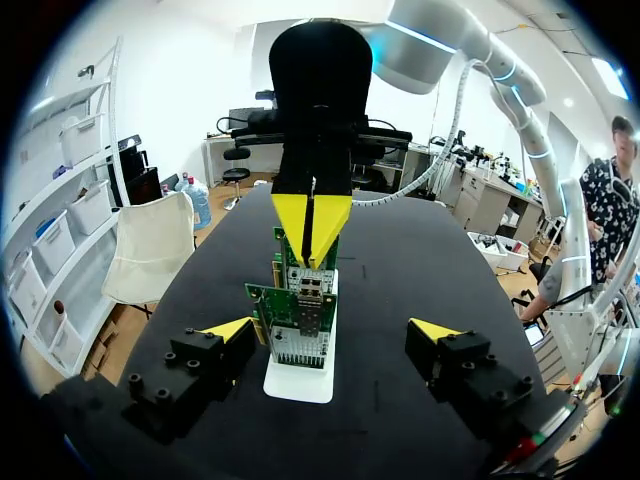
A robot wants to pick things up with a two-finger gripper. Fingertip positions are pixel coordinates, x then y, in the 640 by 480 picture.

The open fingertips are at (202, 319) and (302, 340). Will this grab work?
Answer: No

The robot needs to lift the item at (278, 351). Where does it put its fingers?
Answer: [[240, 304], [345, 320]]

